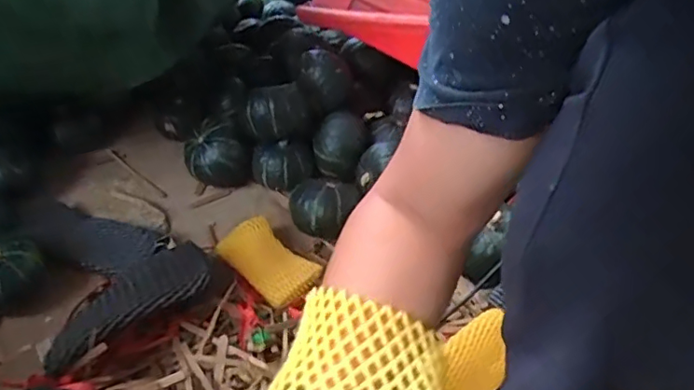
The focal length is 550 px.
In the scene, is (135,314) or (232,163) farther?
(232,163)

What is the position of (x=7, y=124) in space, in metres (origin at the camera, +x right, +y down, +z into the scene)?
(-0.405, -0.084, 0.659)

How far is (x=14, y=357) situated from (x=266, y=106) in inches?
14.92

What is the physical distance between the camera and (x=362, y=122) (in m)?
0.770

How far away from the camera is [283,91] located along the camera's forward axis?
69.2 cm

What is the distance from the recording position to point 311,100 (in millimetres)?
720

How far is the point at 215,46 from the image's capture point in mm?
856

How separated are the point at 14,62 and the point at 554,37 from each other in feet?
1.788

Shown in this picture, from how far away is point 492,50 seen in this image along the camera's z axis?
0.245 meters

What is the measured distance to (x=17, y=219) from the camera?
596mm

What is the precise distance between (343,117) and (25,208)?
1.332 feet

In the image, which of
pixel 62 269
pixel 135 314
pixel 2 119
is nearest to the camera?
pixel 135 314

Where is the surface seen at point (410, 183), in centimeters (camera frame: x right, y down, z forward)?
(4.3, -0.8, 37.4)

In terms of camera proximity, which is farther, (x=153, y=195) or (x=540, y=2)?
(x=153, y=195)

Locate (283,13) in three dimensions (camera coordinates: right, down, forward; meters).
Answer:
(-0.119, -0.337, 1.027)

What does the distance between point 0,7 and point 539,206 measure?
0.469 meters

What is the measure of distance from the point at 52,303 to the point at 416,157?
16.63 inches

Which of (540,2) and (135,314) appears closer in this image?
(540,2)

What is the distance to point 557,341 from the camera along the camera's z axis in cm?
23.9

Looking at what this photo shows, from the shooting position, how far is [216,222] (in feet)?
2.291

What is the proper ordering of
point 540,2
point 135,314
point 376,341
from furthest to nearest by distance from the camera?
point 135,314
point 376,341
point 540,2

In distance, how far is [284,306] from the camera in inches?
22.50

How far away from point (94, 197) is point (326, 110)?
0.315m
